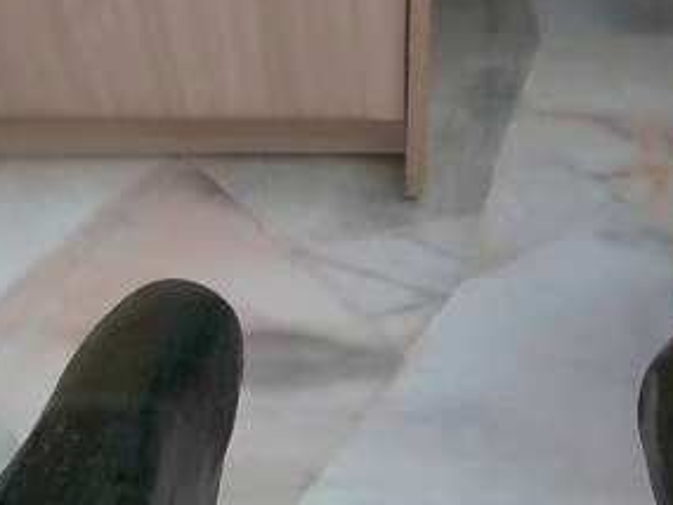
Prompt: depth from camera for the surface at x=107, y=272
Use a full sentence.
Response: The camera sees the surface at x=107, y=272 at a depth of 82.9 cm.

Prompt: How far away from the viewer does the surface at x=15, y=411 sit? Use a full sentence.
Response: The distance between the lens and the surface at x=15, y=411 is 73.6 cm.

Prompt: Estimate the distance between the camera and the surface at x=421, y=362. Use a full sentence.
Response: Relative to the camera, the surface at x=421, y=362 sits at a depth of 75.5 cm.

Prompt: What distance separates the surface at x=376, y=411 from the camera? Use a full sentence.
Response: The z-distance from the camera to the surface at x=376, y=411 is 72.4 cm.

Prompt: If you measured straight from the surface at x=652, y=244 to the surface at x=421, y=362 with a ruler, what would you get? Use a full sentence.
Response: The surface at x=421, y=362 lies at a distance from the surface at x=652, y=244 of about 24.4 cm.

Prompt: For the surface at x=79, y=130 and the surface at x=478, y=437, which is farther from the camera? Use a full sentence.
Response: Of the surface at x=79, y=130 and the surface at x=478, y=437, the more distant from the viewpoint is the surface at x=79, y=130.

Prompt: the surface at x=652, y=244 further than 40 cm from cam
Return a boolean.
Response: True

